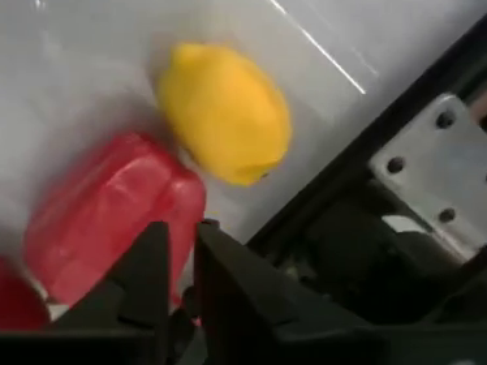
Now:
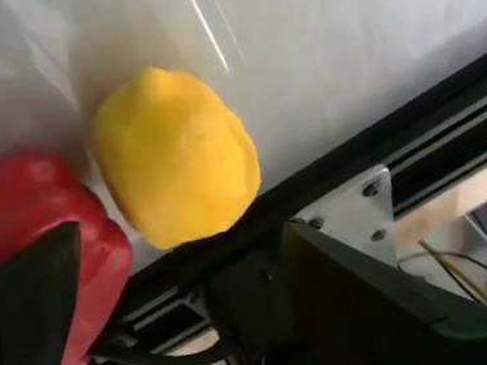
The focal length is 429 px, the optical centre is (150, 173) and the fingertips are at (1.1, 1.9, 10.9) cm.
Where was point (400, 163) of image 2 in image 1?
[475, 93]
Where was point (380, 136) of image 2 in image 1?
[440, 69]
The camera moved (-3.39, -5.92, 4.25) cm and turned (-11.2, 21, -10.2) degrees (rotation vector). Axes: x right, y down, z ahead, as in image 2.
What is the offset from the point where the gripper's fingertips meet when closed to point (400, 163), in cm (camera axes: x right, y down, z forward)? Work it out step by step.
Match in image 1: (475, 93)
Lens distortion: small
Without the rotation = (475, 93) rotated by (11.2, -21, 10.2) degrees = (296, 64)
Disparity in x = 296 - 400 = -104 px
Pixels from centre = 296 - 150 = 146 px
Depth = (focal length · move right - pixels from centre · move ahead) / disparity = (429 · (-3.39) - 146 · 4.25) / (-104) = (-1454.31 - 620.5) / (-104) = -2074.81 / (-104) = 20.0 cm
Right of the camera = (x - centre x) · depth / focal length = (400 - 150) · 20.0 / 429 = 11.7 cm
Down from the camera = (y - centre y) · depth / focal length = (163 - 173) · 20.0 / 429 = -0.5 cm
Offset = (right, down, depth) - fingertips = (11.7, -0.5, 20.0) - (1.1, 1.9, 10.9) = (10.6, -2.4, 9.1) cm
Is that point where the fingertips would close? no
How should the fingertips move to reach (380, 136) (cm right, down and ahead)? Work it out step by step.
Match in image 1: (440, 69)
Lens distortion: small
Without the rotation = (440, 69) rotated by (11.2, -21, 10.2) degrees = (277, 35)
Disparity in x = 277 - 380 = -103 px
Pixels from centre = 277 - 150 = 127 px
Depth = (focal length · move right - pixels from centre · move ahead) / disparity = (429 · (-3.39) - 127 · 4.25) / (-103) = (-1454.31 - 539.75) / (-103) = -1994.06 / (-103) = 19.4 cm
Right of the camera ≈ 10.6 cm
Down from the camera ≈ -1.7 cm
Offset = (right, down, depth) - fingertips = (10.6, -1.7, 19.4) - (1.1, 1.9, 10.9) = (9.5, -3.6, 8.5) cm
Is that point where the fingertips would close? no
